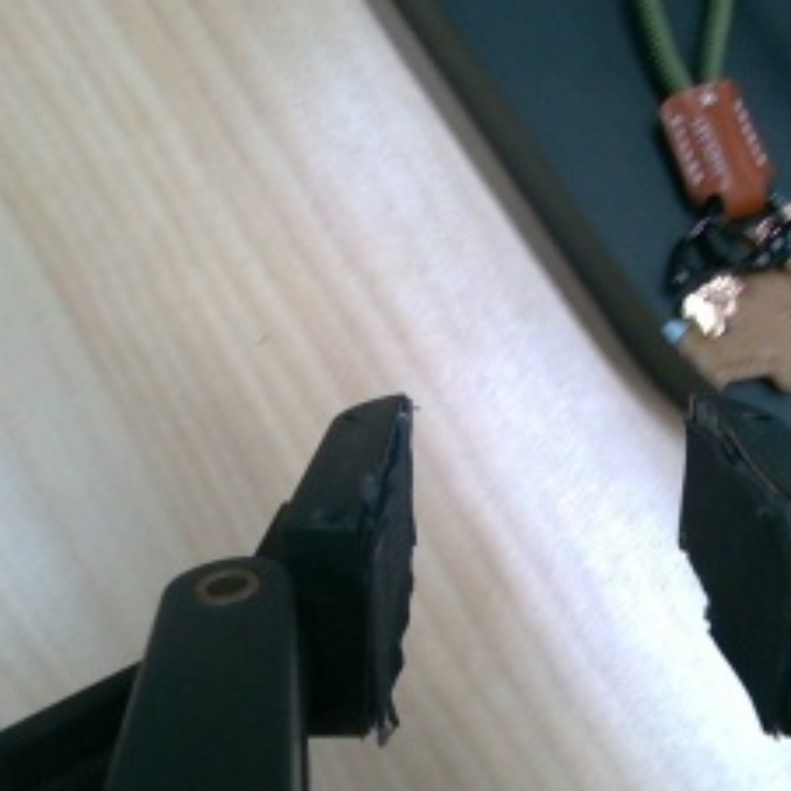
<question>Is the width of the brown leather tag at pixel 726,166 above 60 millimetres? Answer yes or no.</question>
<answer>No</answer>
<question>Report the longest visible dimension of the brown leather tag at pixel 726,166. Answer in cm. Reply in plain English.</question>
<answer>The length of the brown leather tag at pixel 726,166 is about 4.0 centimetres.</answer>
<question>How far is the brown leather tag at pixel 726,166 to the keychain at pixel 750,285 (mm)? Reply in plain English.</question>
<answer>The actual distance between the brown leather tag at pixel 726,166 and the keychain at pixel 750,285 is close to 35 millimetres.</answer>
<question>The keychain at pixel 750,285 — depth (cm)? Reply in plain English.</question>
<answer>Looking through the camera, the keychain at pixel 750,285 is about 22.0 centimetres away.</answer>
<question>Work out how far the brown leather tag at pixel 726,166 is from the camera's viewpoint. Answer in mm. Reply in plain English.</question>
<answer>In camera coordinates, the brown leather tag at pixel 726,166 has a depth of 218 millimetres.</answer>
